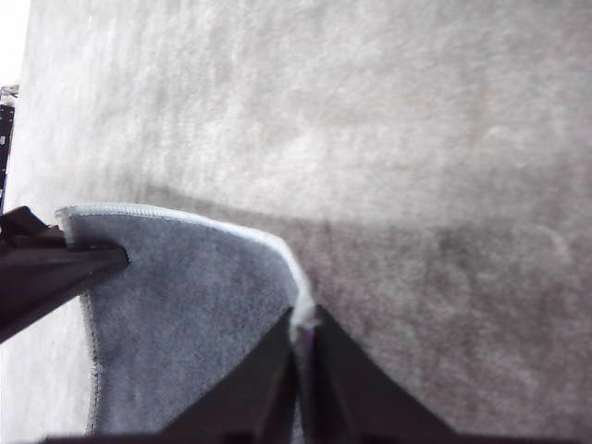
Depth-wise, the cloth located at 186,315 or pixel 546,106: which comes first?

pixel 546,106

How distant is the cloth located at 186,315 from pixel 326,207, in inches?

about 4.1 inches

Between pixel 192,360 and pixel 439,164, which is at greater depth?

pixel 192,360

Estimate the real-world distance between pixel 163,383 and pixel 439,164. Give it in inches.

about 7.2 inches

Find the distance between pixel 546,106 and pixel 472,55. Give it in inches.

about 1.0 inches

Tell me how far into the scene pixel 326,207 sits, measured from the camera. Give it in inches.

about 5.8 inches

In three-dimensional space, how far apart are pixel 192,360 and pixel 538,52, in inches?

about 7.2 inches

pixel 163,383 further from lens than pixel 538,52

yes

